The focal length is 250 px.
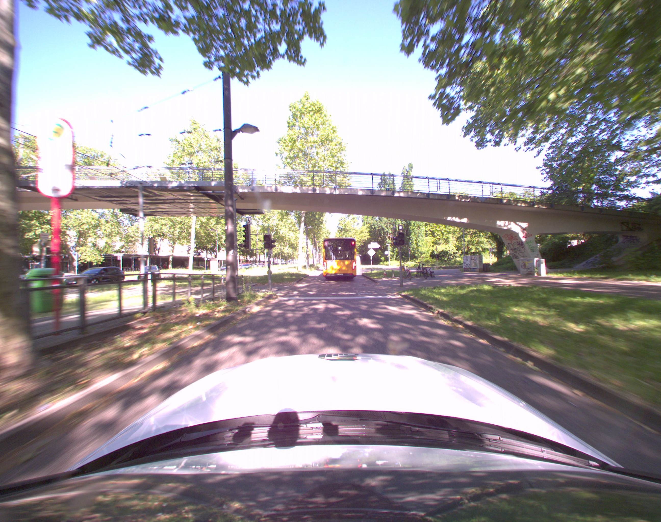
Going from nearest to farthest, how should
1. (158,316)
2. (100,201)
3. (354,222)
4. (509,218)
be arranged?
(158,316), (100,201), (509,218), (354,222)

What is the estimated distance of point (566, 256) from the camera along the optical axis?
20300mm

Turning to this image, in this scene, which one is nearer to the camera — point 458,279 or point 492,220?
point 458,279

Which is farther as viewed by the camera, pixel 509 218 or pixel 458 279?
pixel 509 218

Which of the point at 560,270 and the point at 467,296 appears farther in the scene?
the point at 560,270

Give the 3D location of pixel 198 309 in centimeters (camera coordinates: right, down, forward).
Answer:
(-360, 130, 653)

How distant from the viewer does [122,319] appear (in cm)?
521

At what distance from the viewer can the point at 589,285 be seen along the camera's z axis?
9449mm

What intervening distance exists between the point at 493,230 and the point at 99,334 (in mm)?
20186

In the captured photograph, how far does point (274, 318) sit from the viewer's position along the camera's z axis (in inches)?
262

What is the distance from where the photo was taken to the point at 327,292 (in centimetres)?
1230

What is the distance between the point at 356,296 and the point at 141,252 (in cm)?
752

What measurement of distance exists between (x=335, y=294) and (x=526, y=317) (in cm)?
746

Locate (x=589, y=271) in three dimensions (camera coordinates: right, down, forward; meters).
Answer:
(14.83, 0.70, 14.41)

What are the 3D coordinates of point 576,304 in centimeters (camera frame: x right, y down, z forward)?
(588, 109, 603)

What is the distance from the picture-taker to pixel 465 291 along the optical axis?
9585mm

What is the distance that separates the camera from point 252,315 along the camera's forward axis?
717cm

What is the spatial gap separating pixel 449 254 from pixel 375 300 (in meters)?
41.6

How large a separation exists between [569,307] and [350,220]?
5294 cm

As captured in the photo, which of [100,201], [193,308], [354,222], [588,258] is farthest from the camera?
[354,222]

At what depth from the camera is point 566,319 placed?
497 cm

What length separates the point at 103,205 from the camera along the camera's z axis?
14690 mm

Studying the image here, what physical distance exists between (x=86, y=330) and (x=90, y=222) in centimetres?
4593
